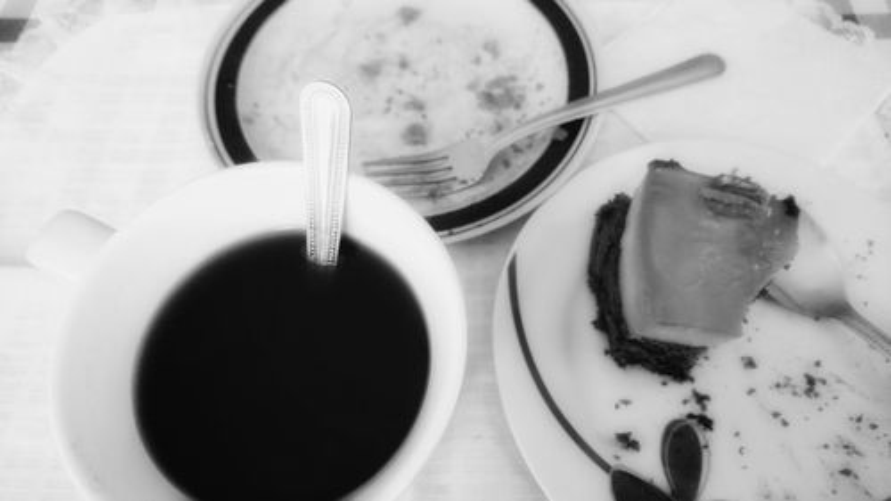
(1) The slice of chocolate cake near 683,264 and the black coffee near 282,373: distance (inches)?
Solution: approx. 4.9 in
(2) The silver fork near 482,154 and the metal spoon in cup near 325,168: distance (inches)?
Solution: approx. 3.8 in
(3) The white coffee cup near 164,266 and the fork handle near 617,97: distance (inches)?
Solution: approx. 6.5 in
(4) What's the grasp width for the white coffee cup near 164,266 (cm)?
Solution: approx. 9.9 cm
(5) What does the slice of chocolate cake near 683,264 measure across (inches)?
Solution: approx. 2.1 in
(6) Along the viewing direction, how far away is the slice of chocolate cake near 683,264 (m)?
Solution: approx. 0.300 m
